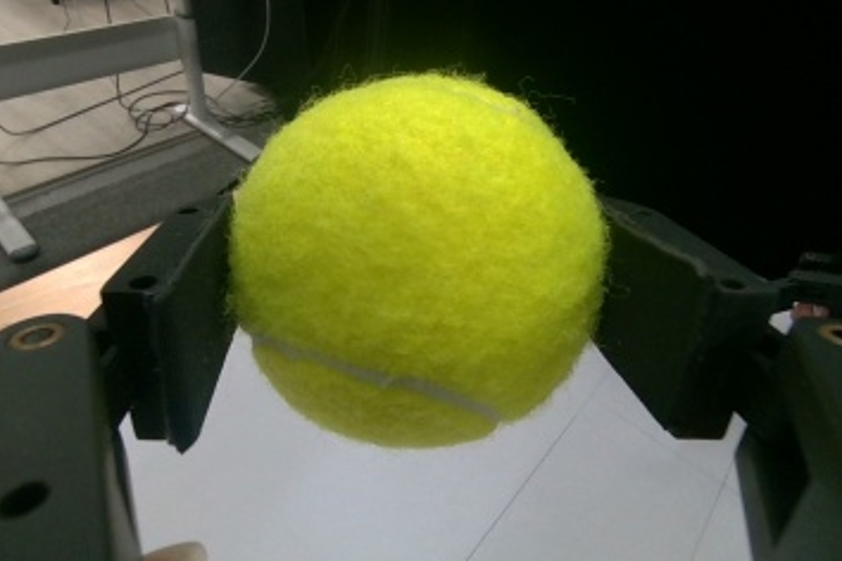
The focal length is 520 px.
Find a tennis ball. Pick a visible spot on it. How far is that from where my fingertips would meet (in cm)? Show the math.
Where the fingertips would meet: pixel (398, 253), depth ≈ 10.8 cm
Tennis ball: pixel (419, 243), depth ≈ 8.1 cm
Ahead = object depth - fingertip depth = 8.1 - 10.8 = -2.7 cm
Right of the fingertips ≈ 0.2 cm
Down from the fingertips ≈ 0.0 cm
Straight-line distance = sqrt(ahead^2 + right^2 + down^2) = sqrt((-2.7)^2 + 0.2^2 + 0.0^2) = 2.7 cm
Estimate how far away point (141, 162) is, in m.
1.808
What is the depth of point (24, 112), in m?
2.003
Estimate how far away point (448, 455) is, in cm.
32.7
